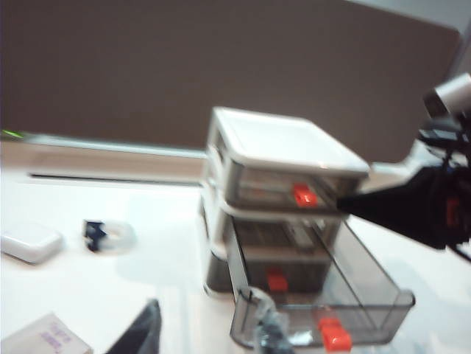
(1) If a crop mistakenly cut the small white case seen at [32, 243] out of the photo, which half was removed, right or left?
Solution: Left.
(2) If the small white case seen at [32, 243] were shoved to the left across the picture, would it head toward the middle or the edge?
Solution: The edge.
